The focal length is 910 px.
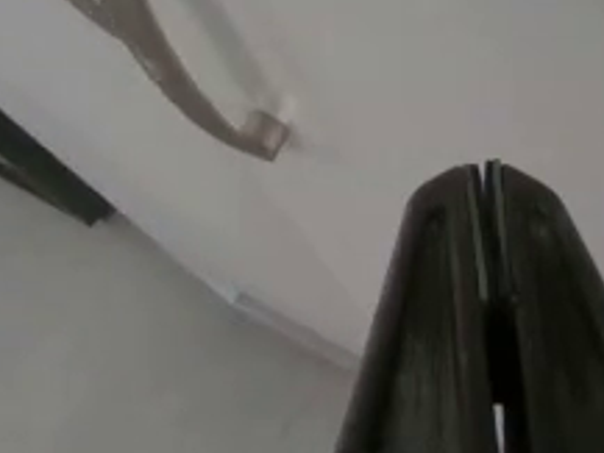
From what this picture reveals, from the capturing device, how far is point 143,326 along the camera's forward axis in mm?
1001

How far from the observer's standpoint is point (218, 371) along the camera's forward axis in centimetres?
96.2

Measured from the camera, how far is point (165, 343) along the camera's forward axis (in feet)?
3.244

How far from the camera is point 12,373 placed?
1038 millimetres

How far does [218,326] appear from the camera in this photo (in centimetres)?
97.6

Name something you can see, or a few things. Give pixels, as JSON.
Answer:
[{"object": "handles", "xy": [129, 12]}]

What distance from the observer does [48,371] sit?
1024mm
